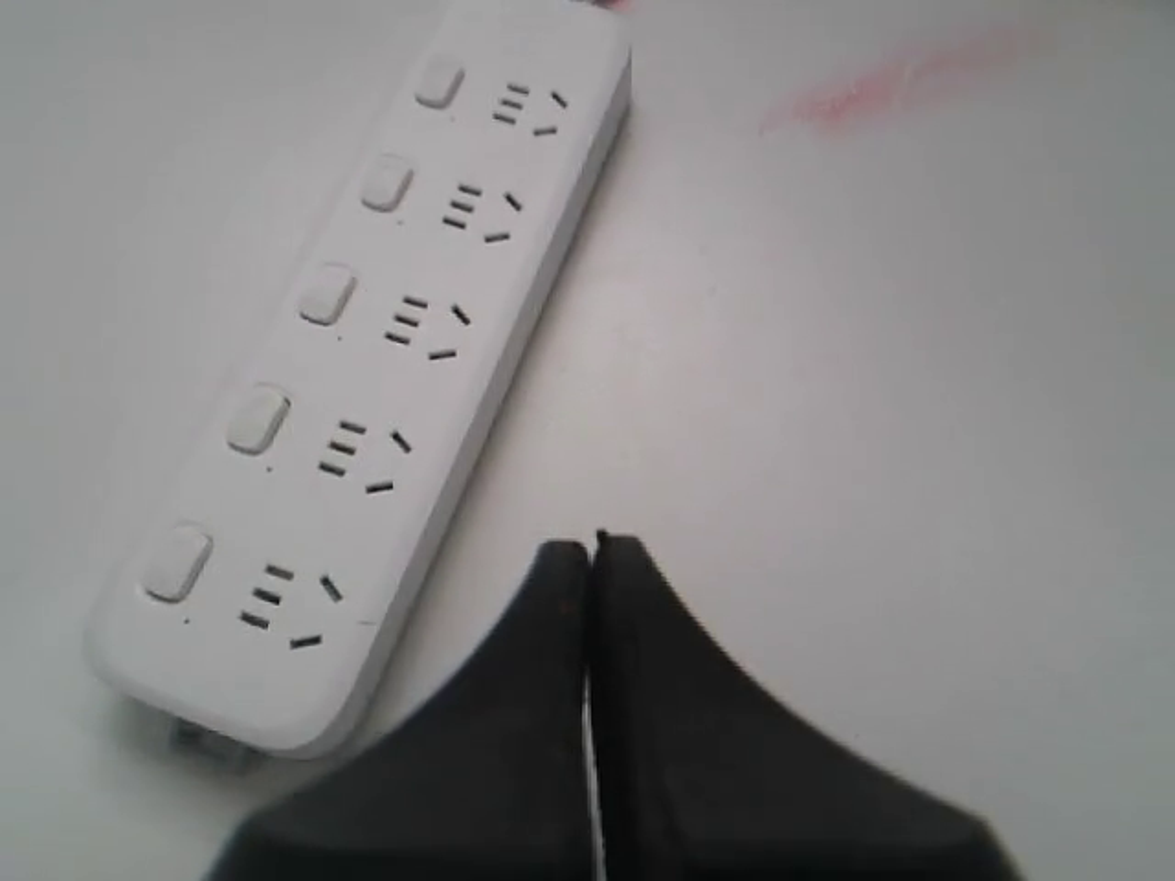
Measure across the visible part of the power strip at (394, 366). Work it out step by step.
Actual size ≈ 6.8 cm
Edge pixels: (282, 310), (492, 415)
Size in the image = √((492 − 282)² + (415 − 310)²) = 235 px
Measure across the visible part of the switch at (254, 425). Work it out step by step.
Actual size ≈ 1.9 cm
Edge pixels: (241, 450), (274, 389)
Size in the image = √((274 − 241)² + (450 − 389)²) = 69 px
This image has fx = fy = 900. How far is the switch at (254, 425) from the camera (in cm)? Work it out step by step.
Distance from the camera = focal length × actual size / size in the image = 900 × 1.9 / 69 = 24.8 cm
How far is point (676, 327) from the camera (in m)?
0.296
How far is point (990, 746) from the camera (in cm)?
24.6
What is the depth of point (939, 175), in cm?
32.3
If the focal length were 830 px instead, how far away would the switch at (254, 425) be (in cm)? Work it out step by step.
Distance from the camera = focal length × actual size / size in the image = 830 × 1.9 / 69 = 22.9 cm
